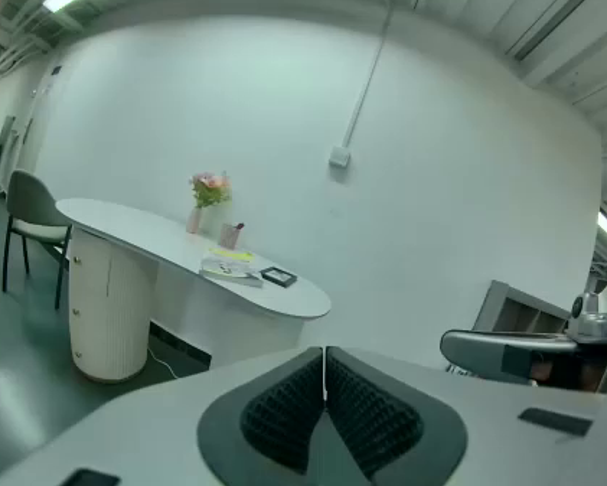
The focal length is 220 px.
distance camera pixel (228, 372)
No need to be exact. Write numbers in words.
eight centimetres
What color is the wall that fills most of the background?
White
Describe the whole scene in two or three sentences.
A white desk with rounded ends stands against a plain pale wall, holding a vase of flowers, a pen cup, some books or papers and a small dark frame. A chair sits at the far left on a dark greenish floor. The gripper's dark fingers are at the bottom of the view, and a metallic device is at the right.
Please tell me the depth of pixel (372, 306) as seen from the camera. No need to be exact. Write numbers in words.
one hundred five centimetres
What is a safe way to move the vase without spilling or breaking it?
Grip its body gently, keep upright
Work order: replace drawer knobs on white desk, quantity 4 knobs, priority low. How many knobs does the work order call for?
4 knobs
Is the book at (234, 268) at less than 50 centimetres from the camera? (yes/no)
no
